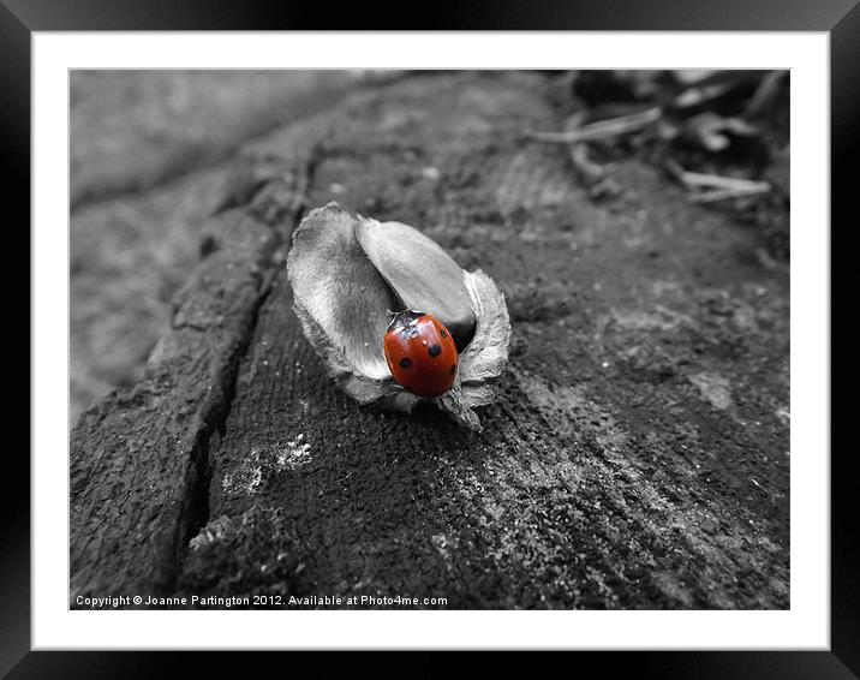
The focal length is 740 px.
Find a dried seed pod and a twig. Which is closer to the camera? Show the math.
Dried seed pod: pixel (386, 285), depth ≈ 6.2 cm
Twig: pixel (601, 129), depth ≈ 9.2 cm
Comparison: 6.2 < 9.2
Closer: dried seed pod
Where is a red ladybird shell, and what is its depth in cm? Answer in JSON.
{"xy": [420, 353], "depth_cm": 4.9}
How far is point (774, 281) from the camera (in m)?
0.07
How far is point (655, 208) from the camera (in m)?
0.08
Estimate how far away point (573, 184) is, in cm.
8.6
